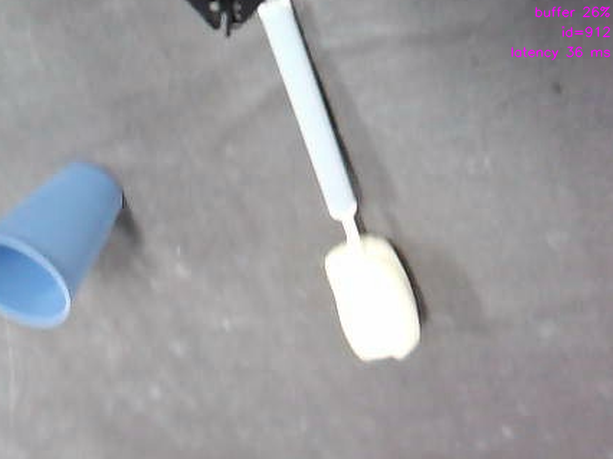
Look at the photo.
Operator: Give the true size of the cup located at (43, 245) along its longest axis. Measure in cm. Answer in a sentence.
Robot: It's 12.3 cm long.
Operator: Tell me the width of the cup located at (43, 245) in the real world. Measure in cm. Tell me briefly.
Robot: 6.9 cm, roughly.
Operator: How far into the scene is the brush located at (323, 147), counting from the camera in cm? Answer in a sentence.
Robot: It's roughly 41.1 cm from the lens.
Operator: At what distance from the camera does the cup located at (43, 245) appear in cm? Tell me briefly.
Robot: 42.8 cm.
